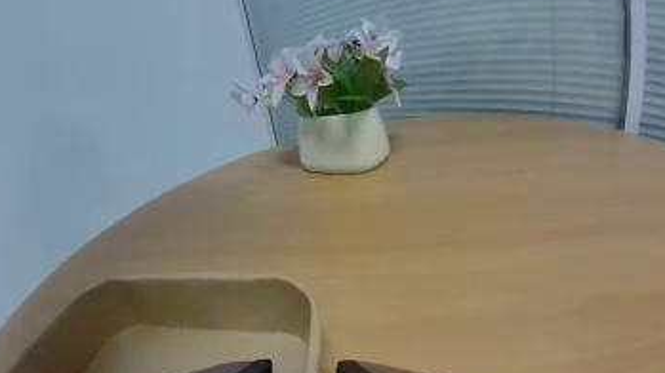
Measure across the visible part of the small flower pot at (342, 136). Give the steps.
Physical size ≈ 12.4 cm
Edges: (298, 150), (388, 135)
Apparent size = √((388 - 298)² + (150 - 135)²) = 91 px
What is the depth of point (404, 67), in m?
0.68
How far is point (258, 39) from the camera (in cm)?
90.9
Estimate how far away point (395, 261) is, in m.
0.20
